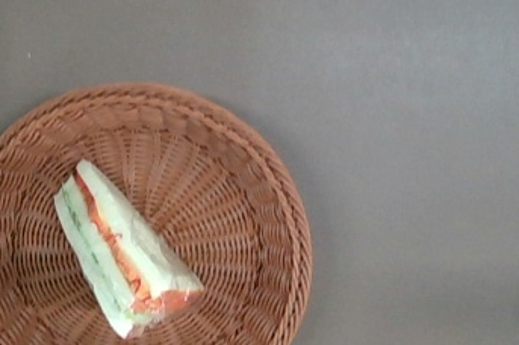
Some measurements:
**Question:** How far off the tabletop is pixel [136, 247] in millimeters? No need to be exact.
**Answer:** about 105 mm

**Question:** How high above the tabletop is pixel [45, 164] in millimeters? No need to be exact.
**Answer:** about 18 mm

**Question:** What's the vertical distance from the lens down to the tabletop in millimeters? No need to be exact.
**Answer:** about 521 mm

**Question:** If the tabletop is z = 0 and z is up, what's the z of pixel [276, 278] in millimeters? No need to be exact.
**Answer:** about 36 mm

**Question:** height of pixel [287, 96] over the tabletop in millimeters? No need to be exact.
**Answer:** about 0 mm

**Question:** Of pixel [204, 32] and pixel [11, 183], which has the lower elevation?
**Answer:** pixel [204, 32]

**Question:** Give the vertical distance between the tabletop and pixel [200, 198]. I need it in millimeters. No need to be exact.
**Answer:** about 17 mm

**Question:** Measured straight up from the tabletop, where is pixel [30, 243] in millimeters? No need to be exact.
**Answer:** about 15 mm

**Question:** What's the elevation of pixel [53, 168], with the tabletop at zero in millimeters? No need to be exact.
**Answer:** about 17 mm

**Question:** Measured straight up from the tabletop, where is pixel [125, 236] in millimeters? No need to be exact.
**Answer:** about 96 mm

